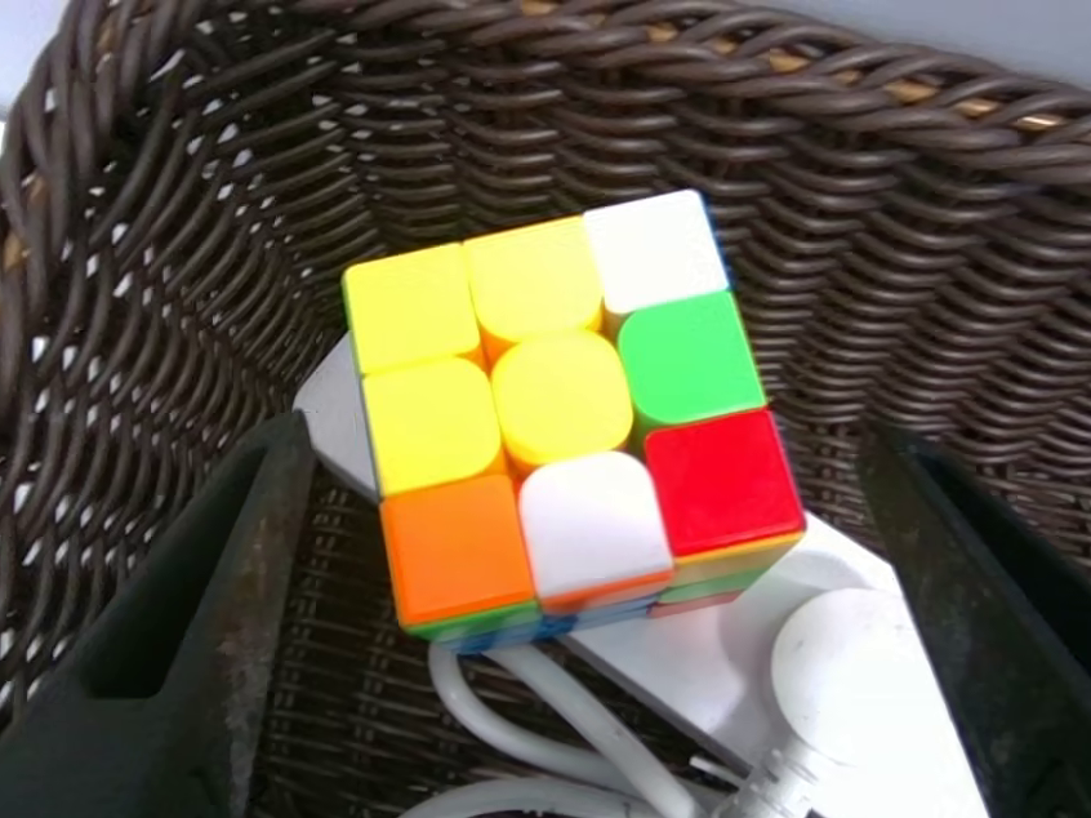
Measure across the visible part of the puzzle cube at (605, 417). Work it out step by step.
Real size: about 5.5 cm
Endpoints: (376, 467), (758, 385)
Apparent size = sqrt((758 - 376)^2 + (467 - 385)^2) = 391 px
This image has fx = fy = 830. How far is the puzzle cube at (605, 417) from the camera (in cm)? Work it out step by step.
Distance = focal length * real size / apparent size = 830 * 5.5 / 391 = 11.7 cm
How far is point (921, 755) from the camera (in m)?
0.146
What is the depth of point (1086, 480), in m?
0.210
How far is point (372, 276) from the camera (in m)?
0.125
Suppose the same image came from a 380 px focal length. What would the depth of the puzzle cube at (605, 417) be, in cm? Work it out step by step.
Distance = focal length * real size / apparent size = 380 * 5.5 / 391 = 5.3 cm
